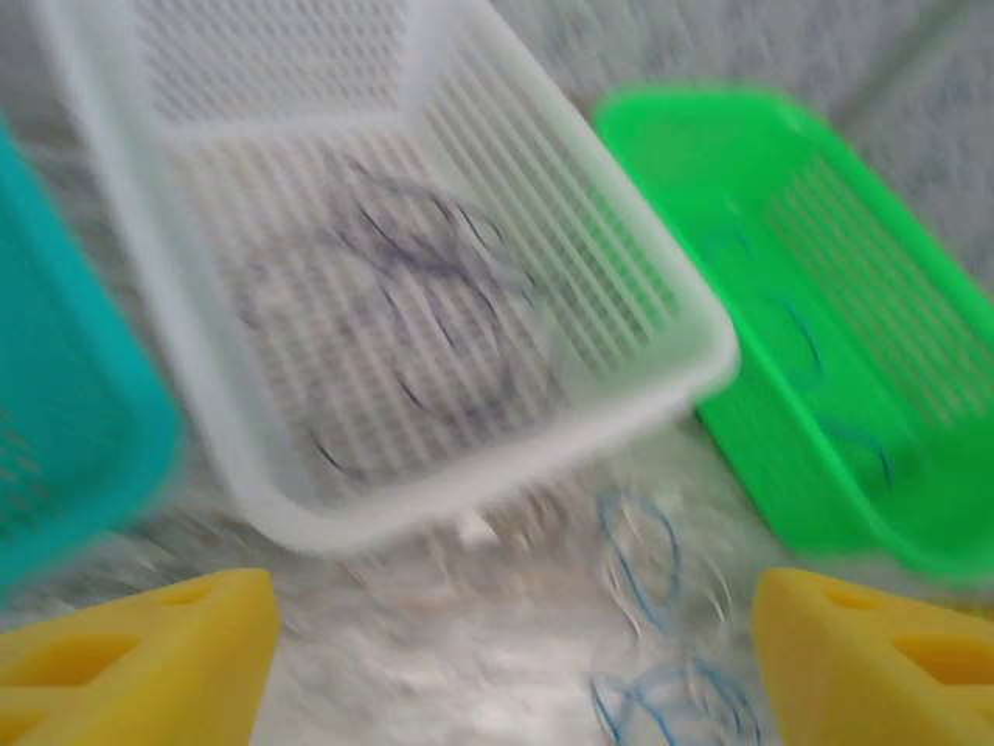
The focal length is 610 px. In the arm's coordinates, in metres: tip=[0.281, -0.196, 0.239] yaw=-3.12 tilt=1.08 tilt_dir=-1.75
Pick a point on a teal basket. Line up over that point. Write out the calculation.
Teal basket: pixel (87, 412)
Going straight down, the gripper lands at: (335, 723)
Gap right in the image ≈ -0.121 m
Gap up in the image ≈ 0.100 m
Image right, in the arm's axes = (cos(yaw), sin(yaw)) = (cos(-3.12), sin(-3.12)) = (-1.000, -0.022)
Image up, in the arm's axes = (-sin(yaw), cos(yaw)) = (0.022, -1.000)
Move = gap right × image right + gap up × image up = -0.121 × (-1.000, -0.022) + 0.100 × (0.022, -1.000) = (0.123, -0.097) m
Target = tip + move = (0.281, -0.196) + (0.123, -0.097) = (0.404, -0.293) m
Length of the move = √(0.123² + (-0.097)²) = 0.157 m
Lined up before moving (within 0.02 m)? 0.157 ≥ 0.02, so no
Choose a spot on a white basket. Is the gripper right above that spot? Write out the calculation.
White basket: pixel (229, 115)
Going straight down, the gripper lands at: (335, 723)
Gap right in the image ≈ -0.129 m
Gap up in the image ≈ 0.345 m
Image right, in the arm's axes = (cos(yaw), sin(yaw)) = (cos(-3.12), sin(-3.12)) = (-1.000, -0.022)
Image up, in the arm's axes = (-sin(yaw), cos(yaw)) = (0.022, -1.000)
Move = gap right × image right + gap up × image up = -0.129 × (-1.000, -0.022) + 0.345 × (0.022, -1.000) = (0.137, -0.342) m
Target = tip + move = (0.281, -0.196) + (0.137, -0.342) = (0.418, -0.538) m
Length of the move = √(0.137² + (-0.342)²) = 0.368 m
Lined up (within 0.02 m)? 0.368 ≥ 0.02, so no
